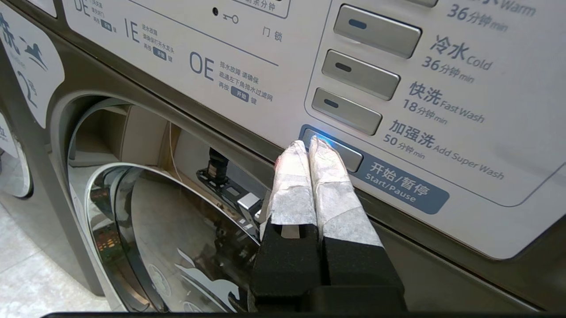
Input: Need the grey button at (368,28)'s length. Reply in plain English.
Output: It measures roughly 2.9cm.
